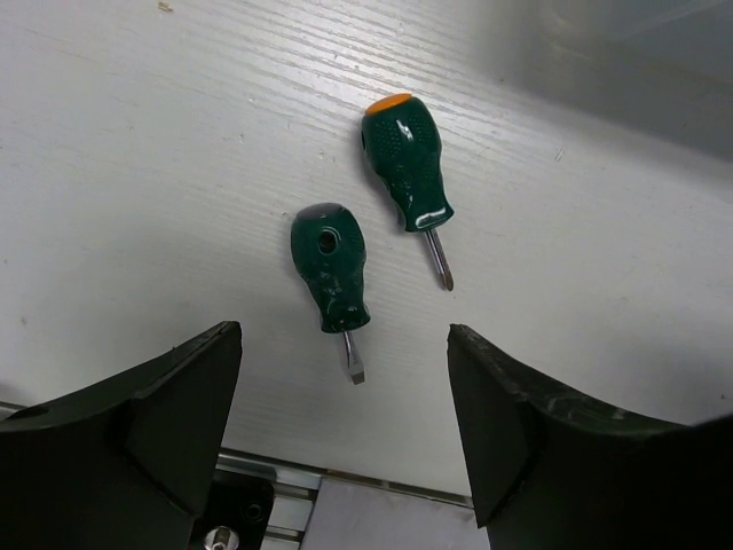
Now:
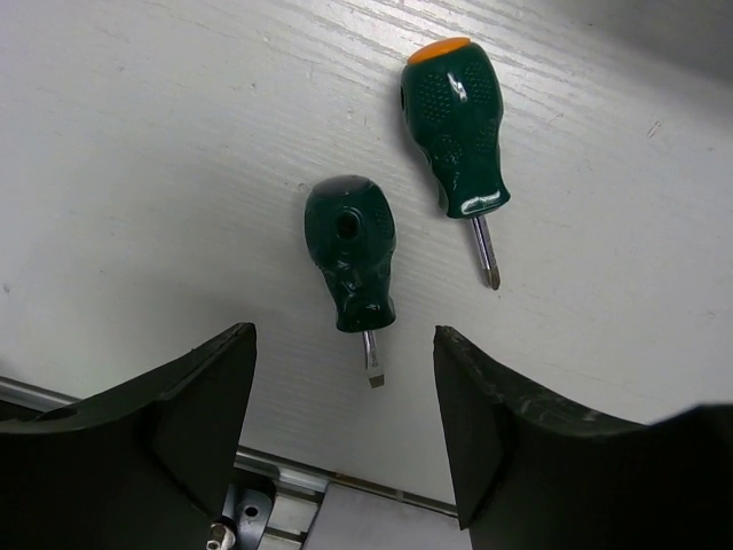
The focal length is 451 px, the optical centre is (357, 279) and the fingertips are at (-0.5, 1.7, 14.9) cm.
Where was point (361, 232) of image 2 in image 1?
[338, 246]
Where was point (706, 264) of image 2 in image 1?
[614, 259]
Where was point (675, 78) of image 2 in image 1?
[570, 117]
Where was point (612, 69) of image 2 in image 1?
[522, 112]
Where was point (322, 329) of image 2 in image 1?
[305, 334]
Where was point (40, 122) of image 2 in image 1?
[60, 173]
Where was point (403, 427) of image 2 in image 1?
[384, 420]
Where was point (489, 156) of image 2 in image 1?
[434, 181]
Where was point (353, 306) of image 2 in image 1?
[335, 309]
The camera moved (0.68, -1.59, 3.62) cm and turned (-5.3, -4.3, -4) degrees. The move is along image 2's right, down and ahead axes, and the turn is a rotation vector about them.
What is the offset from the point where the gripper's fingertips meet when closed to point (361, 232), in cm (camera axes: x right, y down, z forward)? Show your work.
In image 1: (338, 246)
Lens distortion: small
Corrected for the turn = (338, 246) rotated by (5.3, 4.3, 4) degrees = (376, 204)
Shift in y = 204 - 232 = -28 px
Pixels from centre = 204 - 279 = -75 px
Depth = (focal length * move down - pixels from centre * move ahead) / shift = (451 * (-1.59) - (-75) * 3.62) / (-28) = (-717.09 - (-271.5)) / (-28) = -445.59 / (-28) = 15.9 cm
Right of the camera = (x - centre x) * depth / focal length = (361 - 357) * 15.9 / 451 = 0.1 cm
Down from the camera = (y - centre y) * depth / focal length = (232 - 279) * 15.9 / 451 = -1.7 cm
Offset = (right, down, depth) - fingertips = (0.1, -1.7, 15.9) - (-0.5, 1.7, 14.9) = (0.6, -3.4, 1.0) cm
Would the fingertips close on that exact spot? no
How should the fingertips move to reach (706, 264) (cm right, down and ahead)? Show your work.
In image 1: (614, 259)
Lens distortion: small
Corrected for the turn = (614, 259) rotated by (5.3, 4.3, 4) degrees = (665, 235)
Shift in x = 665 - 706 = -41 px
Pixels from centre = 665 - 357 = 308 px
Depth = (focal length * move right - pixels from centre * move ahead) / shift = (451 * 0.68 - 308 * 3.62) / (-41) = (306.68 - 1114.96) / (-41) = -808.28 / (-41) = 19.7 cm
Right of the camera ≈ 15.5 cm
Down from the camera ≈ -0.7 cm
Offset = (right, down, depth) - fingertips = (15.5, -0.7, 19.7) - (-0.5, 1.7, 14.9) = (16.0, -2.4, 4.8) cm
Would the fingertips close on that exact spot? no
